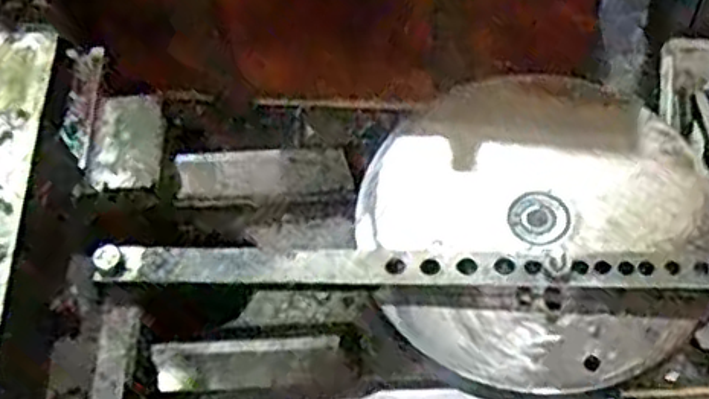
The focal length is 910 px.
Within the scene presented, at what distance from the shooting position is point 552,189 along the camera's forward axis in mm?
486

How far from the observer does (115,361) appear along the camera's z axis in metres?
0.461

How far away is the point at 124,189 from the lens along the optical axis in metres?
0.516

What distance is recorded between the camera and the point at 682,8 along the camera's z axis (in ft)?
2.300

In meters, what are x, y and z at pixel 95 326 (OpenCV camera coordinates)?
(-0.130, 0.065, 0.469)

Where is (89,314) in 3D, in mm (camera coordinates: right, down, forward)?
(-133, 58, 470)

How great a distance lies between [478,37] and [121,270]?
0.274 metres

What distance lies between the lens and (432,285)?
44.9 cm

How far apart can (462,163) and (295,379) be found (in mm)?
146

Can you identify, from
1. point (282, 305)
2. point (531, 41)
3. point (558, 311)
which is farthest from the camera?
point (531, 41)

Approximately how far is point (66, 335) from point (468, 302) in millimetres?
201

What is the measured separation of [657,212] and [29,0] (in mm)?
381

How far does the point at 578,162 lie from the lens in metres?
0.493

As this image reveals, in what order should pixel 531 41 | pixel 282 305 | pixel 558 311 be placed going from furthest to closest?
pixel 531 41 > pixel 282 305 > pixel 558 311

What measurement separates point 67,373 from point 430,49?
30.4 cm

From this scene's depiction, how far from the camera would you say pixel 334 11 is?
23.37 inches

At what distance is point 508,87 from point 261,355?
0.210 meters

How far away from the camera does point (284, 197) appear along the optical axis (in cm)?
54.0

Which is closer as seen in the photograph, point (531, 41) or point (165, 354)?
point (165, 354)

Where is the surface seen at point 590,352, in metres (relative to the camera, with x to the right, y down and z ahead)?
(0.116, 0.075, 0.436)

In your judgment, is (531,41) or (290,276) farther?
(531,41)

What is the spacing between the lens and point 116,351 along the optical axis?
46.3 centimetres
